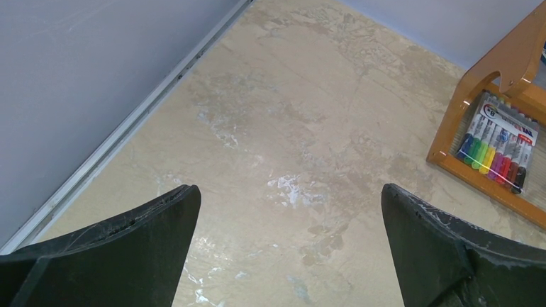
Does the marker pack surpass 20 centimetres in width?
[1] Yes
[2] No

[2] No

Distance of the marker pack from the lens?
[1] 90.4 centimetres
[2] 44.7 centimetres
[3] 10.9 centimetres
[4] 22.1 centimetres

[2] 44.7 centimetres

